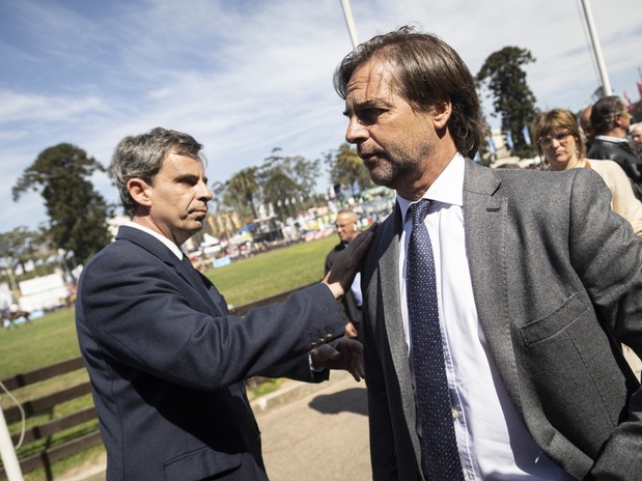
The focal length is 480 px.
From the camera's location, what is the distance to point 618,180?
131 inches

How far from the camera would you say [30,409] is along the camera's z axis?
6041 mm

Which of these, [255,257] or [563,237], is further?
[255,257]

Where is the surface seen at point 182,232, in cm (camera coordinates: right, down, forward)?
(-70, -4, 243)

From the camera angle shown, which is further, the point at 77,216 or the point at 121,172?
the point at 77,216

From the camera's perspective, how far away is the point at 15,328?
1872 inches

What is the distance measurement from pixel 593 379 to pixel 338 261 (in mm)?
1047

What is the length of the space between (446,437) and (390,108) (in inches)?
47.1

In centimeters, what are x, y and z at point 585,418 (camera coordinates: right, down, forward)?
(79, 53, 140)

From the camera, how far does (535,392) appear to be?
144 cm

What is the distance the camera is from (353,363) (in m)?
2.45

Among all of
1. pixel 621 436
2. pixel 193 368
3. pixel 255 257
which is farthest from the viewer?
pixel 255 257

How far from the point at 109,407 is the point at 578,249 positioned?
181 cm

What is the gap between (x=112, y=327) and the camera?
1.81 m

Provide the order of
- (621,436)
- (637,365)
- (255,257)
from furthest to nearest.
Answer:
(255,257), (637,365), (621,436)

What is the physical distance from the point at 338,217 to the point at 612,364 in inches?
188

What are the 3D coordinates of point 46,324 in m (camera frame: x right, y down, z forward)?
(-21.56, 6.64, 38.23)

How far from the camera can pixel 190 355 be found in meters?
1.67

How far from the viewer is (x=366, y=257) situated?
2147 millimetres

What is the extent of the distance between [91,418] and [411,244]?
19.3 feet

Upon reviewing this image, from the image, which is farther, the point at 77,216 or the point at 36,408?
the point at 77,216

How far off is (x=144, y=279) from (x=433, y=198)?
1135 mm

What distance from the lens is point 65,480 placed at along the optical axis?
522 cm
